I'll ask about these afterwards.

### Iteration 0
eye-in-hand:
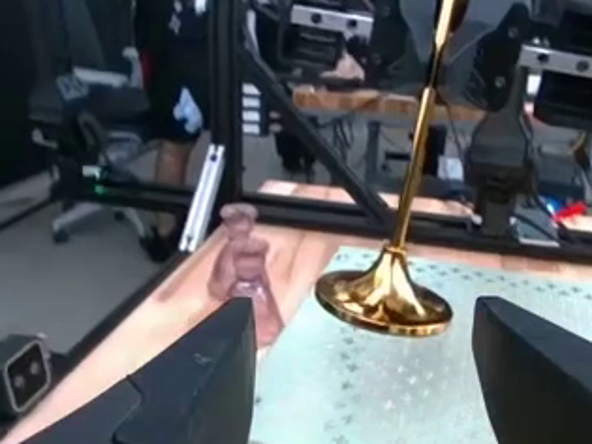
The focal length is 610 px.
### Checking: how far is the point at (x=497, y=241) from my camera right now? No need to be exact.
79 centimetres.

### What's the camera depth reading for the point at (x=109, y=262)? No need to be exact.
273 centimetres.

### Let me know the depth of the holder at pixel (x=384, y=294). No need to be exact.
28 centimetres.

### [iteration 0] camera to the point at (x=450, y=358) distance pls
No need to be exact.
33 centimetres.

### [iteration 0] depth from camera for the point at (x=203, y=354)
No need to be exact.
8 centimetres.


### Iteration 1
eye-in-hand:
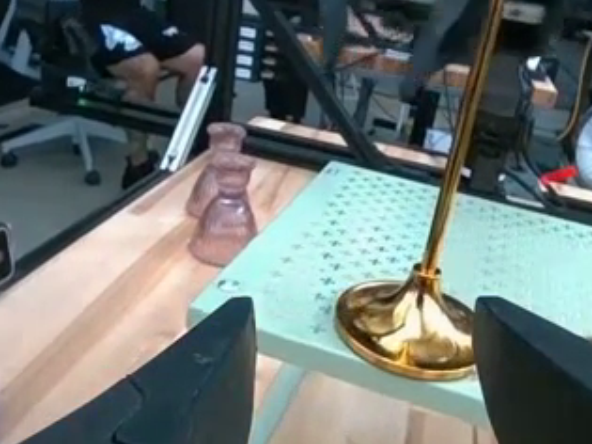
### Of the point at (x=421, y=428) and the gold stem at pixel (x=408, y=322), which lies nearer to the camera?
The gold stem at pixel (x=408, y=322).

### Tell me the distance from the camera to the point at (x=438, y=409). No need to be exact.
23 centimetres.


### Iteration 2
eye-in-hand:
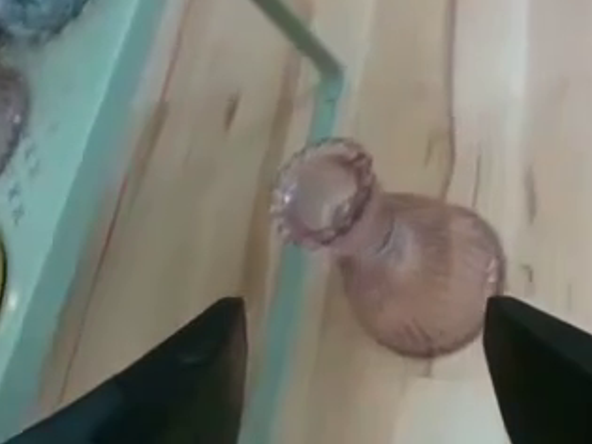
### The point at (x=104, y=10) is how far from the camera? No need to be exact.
23 centimetres.

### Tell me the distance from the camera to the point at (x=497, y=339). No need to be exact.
10 centimetres.


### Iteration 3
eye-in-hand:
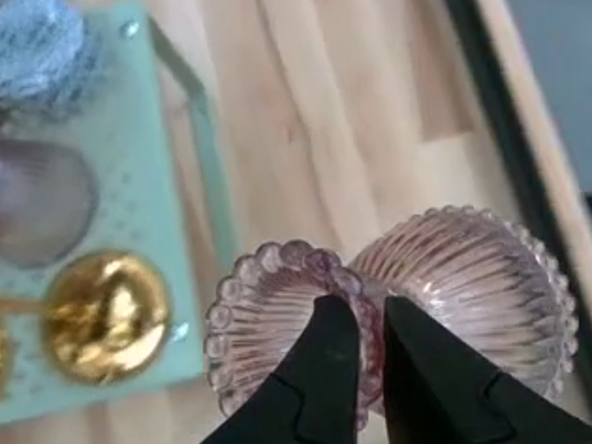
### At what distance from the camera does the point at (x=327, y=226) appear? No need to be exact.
45 centimetres.

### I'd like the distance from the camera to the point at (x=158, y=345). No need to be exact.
30 centimetres.

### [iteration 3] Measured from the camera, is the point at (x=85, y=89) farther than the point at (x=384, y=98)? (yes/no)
No.

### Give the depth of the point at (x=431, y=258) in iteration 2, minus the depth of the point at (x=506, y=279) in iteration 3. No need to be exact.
11 centimetres.

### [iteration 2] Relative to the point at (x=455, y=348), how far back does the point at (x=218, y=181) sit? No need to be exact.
12 centimetres.

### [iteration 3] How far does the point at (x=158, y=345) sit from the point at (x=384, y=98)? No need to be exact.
26 centimetres.

